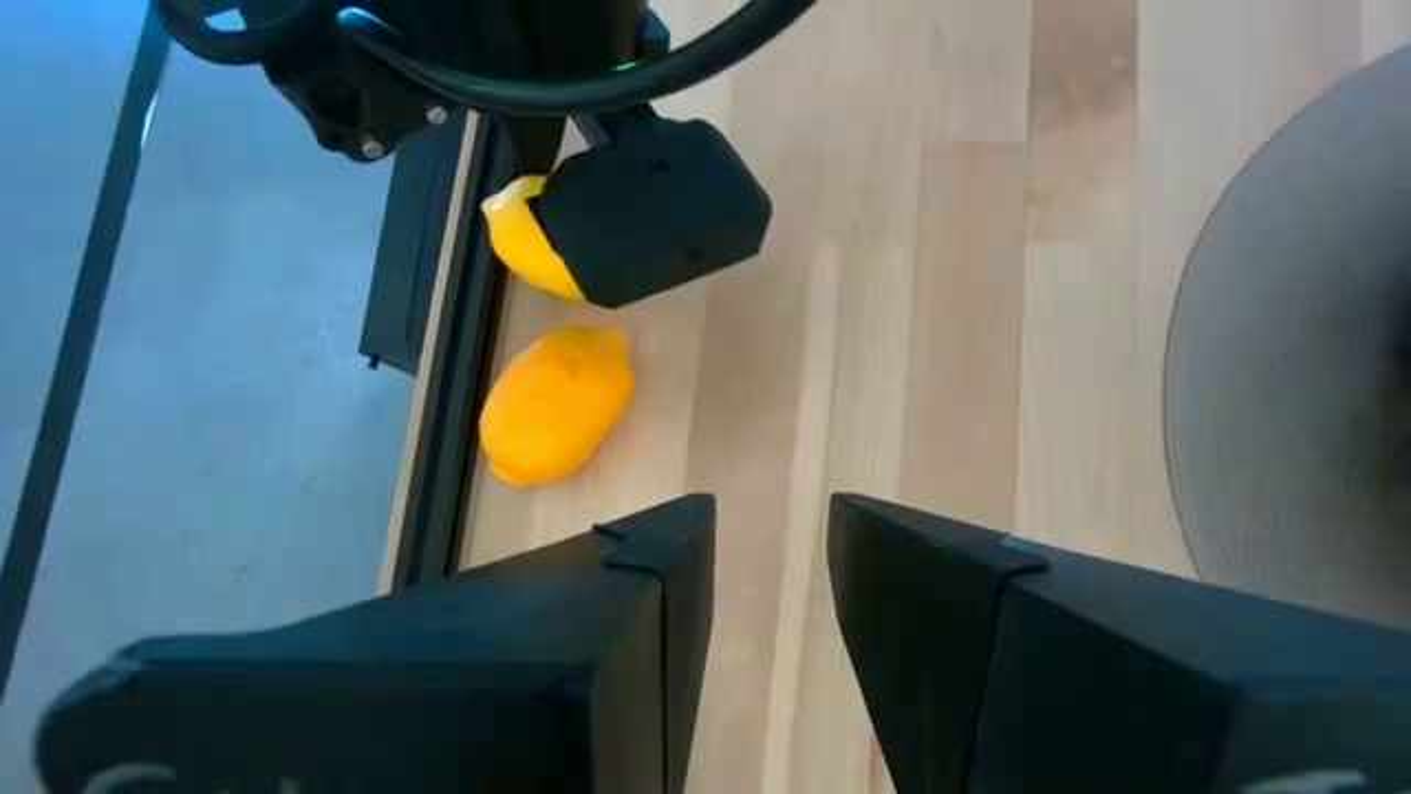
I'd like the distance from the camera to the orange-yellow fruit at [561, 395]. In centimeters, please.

29.4 cm, roughly.

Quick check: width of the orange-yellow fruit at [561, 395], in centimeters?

Maybe 4.9 cm.

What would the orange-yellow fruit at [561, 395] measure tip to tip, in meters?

Roughly 0.077 m.

